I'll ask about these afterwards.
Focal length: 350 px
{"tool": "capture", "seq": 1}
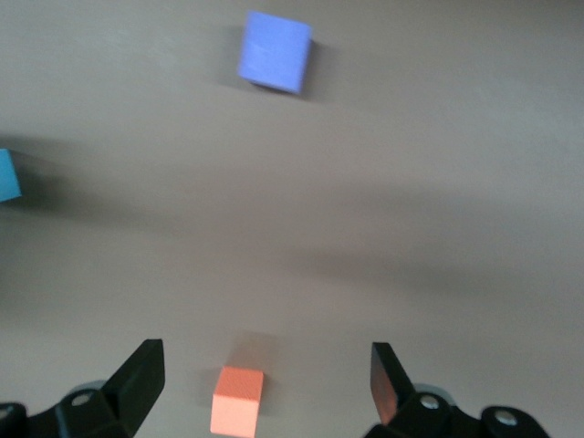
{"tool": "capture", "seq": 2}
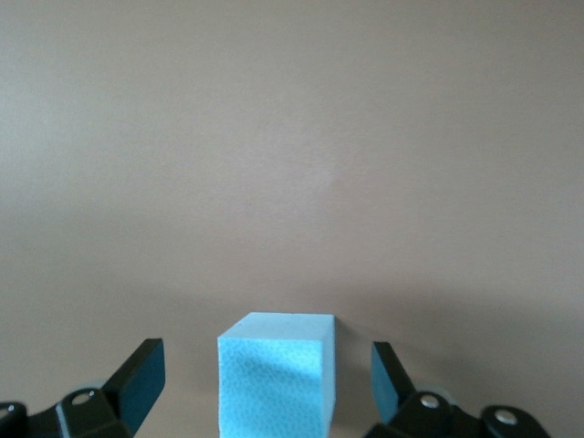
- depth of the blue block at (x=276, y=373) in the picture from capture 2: 7.4 in.
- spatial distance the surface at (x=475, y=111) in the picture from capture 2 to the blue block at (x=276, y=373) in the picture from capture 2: 7.9 in.
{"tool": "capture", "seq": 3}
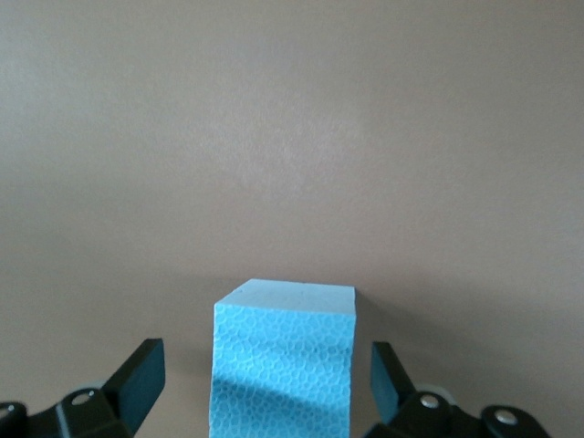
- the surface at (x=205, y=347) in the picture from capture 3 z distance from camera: 8.1 in.
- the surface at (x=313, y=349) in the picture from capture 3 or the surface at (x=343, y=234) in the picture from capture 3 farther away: The surface at (x=343, y=234) in the picture from capture 3.
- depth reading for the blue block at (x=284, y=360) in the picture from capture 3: 5.6 in.
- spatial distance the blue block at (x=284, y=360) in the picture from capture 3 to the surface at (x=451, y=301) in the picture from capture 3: 4.0 in.
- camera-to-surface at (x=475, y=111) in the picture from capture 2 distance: 8.9 in.
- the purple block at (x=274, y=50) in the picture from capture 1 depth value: 13.3 in.
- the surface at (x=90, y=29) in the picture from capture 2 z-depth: 11.1 in.
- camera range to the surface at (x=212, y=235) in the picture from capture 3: 8.0 in.
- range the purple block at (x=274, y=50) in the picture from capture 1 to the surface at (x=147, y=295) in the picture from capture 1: 13.9 in.
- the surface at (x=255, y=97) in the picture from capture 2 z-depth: 10.0 in.
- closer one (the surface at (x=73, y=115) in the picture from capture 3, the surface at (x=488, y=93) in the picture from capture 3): The surface at (x=488, y=93) in the picture from capture 3.
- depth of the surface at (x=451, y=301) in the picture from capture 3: 7.4 in.
